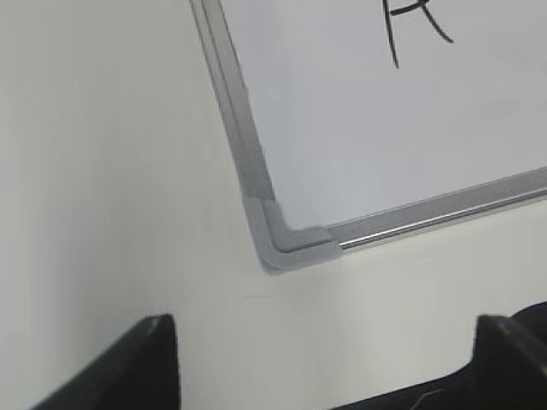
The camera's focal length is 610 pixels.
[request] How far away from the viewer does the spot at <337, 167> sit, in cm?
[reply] 37.1cm
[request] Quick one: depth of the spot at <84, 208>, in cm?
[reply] 38.0cm
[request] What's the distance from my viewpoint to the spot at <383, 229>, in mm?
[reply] 361mm
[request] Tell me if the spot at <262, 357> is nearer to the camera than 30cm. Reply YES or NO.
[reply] NO
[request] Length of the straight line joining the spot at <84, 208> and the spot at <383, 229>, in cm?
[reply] 18.3cm
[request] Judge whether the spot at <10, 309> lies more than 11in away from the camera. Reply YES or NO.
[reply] YES
